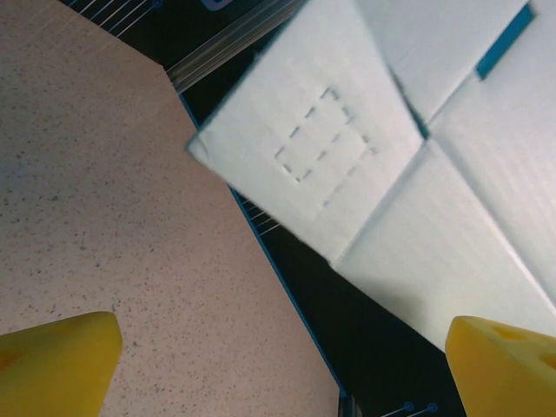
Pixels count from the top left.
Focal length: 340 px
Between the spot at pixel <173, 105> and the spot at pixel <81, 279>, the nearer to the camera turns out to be the spot at pixel <81, 279>.
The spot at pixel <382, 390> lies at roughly 648 millimeters from the camera.
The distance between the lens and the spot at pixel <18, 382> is 60 millimeters.
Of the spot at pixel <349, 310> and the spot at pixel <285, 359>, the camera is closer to the spot at pixel <285, 359>.
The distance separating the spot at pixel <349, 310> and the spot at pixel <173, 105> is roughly 506 millimeters.
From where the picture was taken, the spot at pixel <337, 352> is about 664 millimeters away.
